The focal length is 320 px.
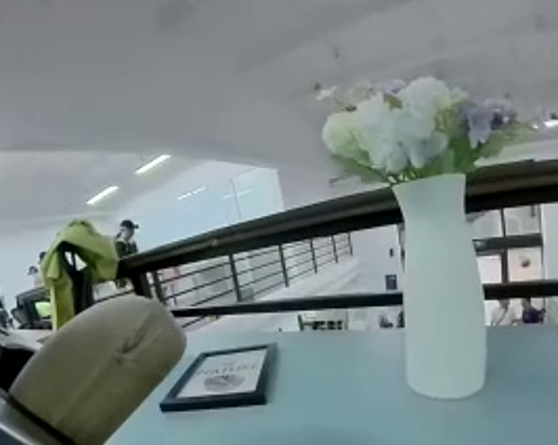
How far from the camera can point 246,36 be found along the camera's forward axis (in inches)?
175.42

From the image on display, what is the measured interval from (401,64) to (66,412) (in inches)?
239.03

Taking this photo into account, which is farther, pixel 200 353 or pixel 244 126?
pixel 244 126

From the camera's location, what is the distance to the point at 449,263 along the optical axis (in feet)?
1.106

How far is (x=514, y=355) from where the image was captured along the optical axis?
0.391m

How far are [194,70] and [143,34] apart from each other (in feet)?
2.755

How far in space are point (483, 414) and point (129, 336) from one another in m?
0.366

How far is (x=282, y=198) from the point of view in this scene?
698.9cm

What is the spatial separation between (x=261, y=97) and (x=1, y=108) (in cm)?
406.3

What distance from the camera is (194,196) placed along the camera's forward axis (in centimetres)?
736.2

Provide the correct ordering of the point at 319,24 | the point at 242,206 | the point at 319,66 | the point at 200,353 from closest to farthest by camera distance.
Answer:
the point at 200,353 → the point at 319,24 → the point at 319,66 → the point at 242,206

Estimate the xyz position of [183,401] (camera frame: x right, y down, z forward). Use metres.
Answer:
(-0.138, 0.260, 0.399)

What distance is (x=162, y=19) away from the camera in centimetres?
371.4

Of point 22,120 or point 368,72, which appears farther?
point 368,72

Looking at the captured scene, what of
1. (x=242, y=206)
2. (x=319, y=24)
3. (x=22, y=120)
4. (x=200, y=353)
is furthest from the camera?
(x=242, y=206)

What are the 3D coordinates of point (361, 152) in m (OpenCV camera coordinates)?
(0.089, -0.077, 0.351)

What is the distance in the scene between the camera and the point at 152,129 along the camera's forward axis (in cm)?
355.7

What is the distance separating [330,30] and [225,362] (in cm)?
517.1

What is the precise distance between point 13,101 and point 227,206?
204.57 inches

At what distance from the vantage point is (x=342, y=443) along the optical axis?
28.0cm

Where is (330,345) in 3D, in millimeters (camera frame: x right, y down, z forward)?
(104, 231, 578)

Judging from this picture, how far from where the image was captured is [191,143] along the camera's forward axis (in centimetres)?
407.4

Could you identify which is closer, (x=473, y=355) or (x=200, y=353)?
(x=473, y=355)
